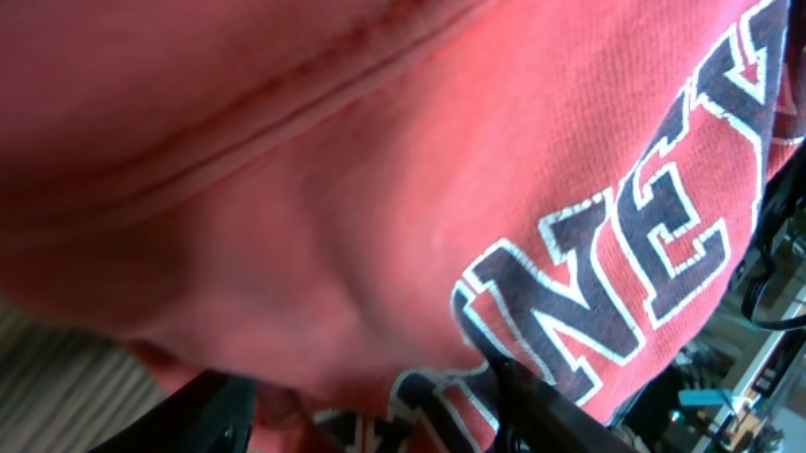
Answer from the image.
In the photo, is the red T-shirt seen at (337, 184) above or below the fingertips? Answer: above
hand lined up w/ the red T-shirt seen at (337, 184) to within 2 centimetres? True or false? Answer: false
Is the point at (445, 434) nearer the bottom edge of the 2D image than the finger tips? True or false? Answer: true
